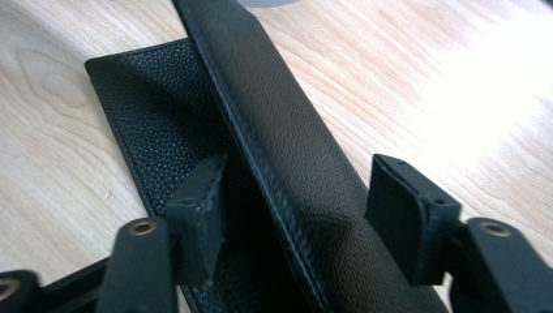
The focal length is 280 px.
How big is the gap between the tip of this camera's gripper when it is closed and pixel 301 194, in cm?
2.7

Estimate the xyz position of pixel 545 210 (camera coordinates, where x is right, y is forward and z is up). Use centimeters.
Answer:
(18.8, 19.7, -3.8)

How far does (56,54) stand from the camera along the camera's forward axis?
0.14 metres

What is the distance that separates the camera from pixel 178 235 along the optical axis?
0.07 meters

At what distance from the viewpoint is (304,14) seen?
21.3cm

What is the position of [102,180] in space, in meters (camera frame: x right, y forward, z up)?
(-0.077, 0.126, -0.011)

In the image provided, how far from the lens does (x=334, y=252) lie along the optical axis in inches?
3.19

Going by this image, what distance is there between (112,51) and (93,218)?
9.3 cm

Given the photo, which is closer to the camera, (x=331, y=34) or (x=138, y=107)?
(x=138, y=107)

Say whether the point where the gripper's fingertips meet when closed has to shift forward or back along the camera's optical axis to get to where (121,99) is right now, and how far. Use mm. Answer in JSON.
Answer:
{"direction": "forward", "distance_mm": 18}

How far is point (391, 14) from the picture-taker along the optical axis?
246mm

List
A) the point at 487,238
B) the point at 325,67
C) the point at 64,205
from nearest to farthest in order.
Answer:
the point at 487,238 → the point at 64,205 → the point at 325,67

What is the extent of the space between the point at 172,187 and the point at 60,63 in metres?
0.10

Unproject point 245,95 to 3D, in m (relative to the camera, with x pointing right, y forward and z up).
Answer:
(-0.009, 0.089, 0.019)

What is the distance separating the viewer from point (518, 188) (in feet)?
0.65

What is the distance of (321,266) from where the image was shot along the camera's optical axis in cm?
7.4

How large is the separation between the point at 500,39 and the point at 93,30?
1.152 ft

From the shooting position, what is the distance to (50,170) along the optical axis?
122 mm

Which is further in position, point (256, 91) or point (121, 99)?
point (121, 99)

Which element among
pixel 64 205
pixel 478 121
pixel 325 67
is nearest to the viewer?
pixel 64 205

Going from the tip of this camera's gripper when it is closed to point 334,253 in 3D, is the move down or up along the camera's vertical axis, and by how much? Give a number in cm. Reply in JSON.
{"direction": "down", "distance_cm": 2.1}

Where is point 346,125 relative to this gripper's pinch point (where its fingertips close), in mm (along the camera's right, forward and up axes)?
(35, 66, 26)

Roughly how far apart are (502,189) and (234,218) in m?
0.19

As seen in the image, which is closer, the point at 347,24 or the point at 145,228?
the point at 145,228

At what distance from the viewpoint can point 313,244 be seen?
0.251 ft

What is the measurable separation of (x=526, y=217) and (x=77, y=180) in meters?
0.27

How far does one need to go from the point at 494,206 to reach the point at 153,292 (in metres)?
0.21
